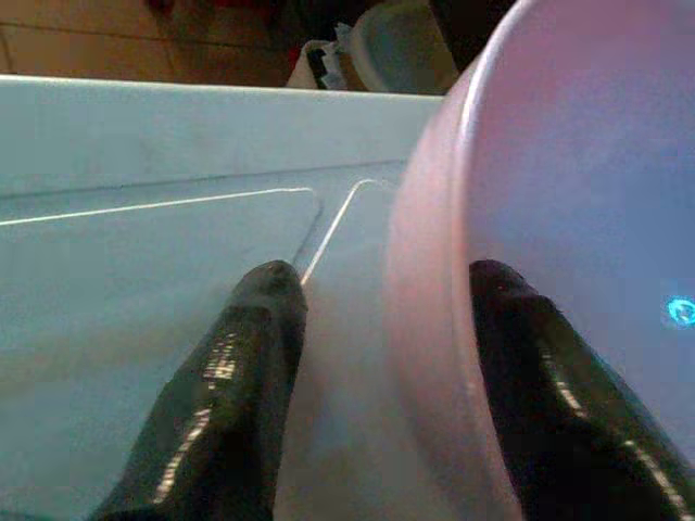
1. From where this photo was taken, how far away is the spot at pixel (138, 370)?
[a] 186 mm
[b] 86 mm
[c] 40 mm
[b] 86 mm
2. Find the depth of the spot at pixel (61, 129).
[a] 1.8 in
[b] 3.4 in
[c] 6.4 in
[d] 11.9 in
[b] 3.4 in
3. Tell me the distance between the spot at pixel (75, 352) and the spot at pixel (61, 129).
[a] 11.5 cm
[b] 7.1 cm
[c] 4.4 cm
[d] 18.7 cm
[c] 4.4 cm
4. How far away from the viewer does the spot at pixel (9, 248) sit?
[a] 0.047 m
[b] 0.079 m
[b] 0.079 m
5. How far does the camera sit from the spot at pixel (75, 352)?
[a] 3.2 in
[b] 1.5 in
[a] 3.2 in
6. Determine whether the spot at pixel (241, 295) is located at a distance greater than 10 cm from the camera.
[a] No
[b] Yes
[a] No
